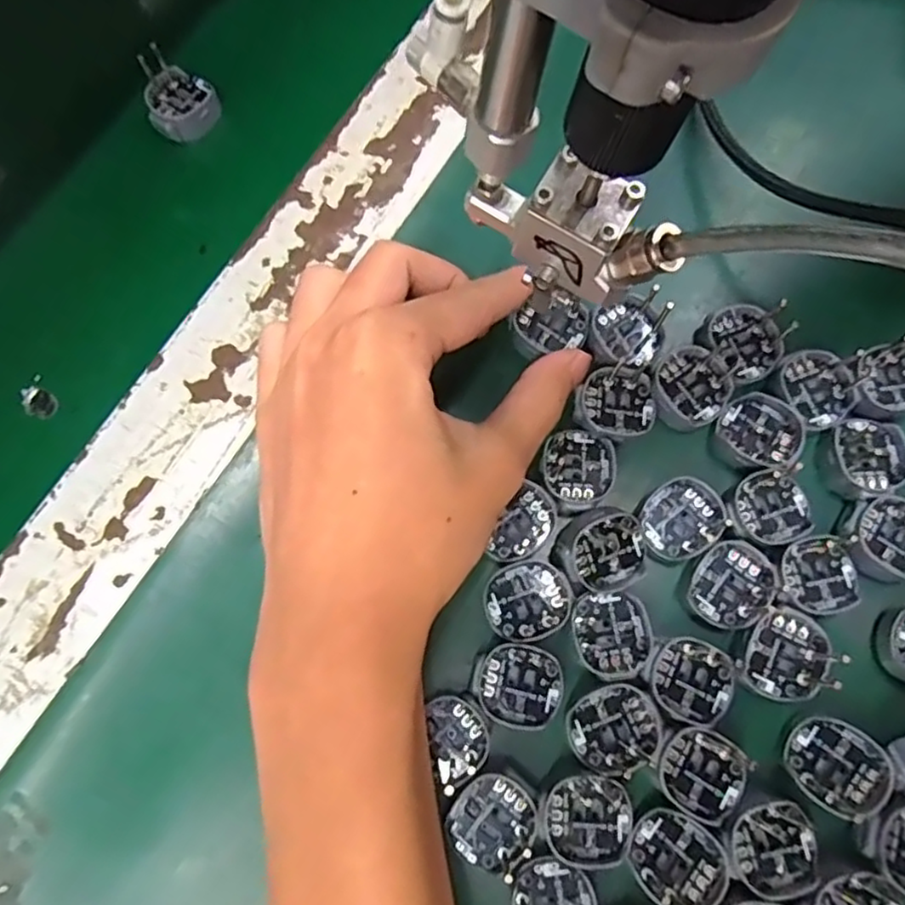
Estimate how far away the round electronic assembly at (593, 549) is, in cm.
21.4
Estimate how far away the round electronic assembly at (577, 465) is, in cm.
22.6
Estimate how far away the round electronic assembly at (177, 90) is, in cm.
27.9
